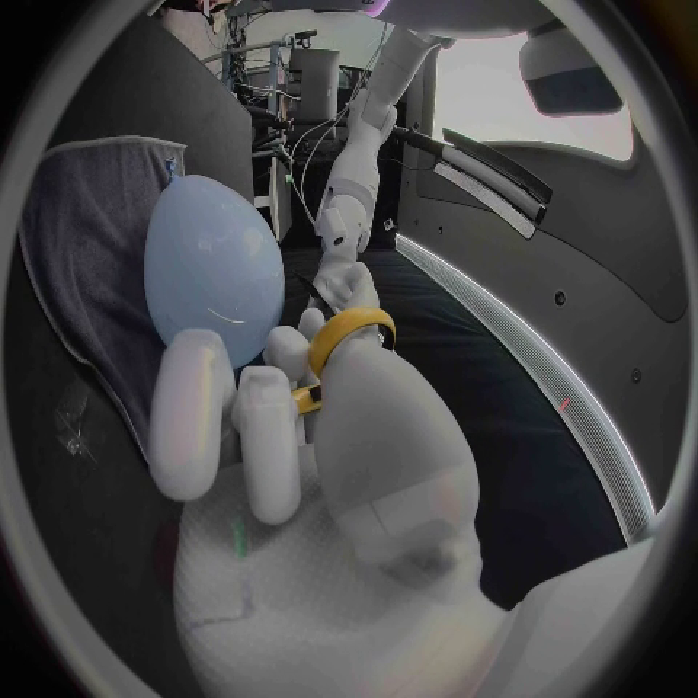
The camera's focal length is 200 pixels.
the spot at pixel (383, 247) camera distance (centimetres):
275.2
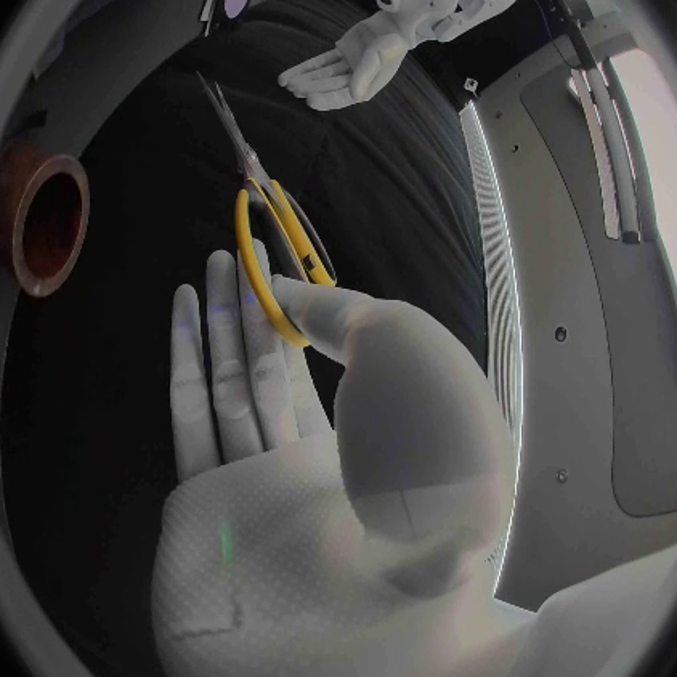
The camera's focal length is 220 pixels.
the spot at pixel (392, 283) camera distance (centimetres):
81.8
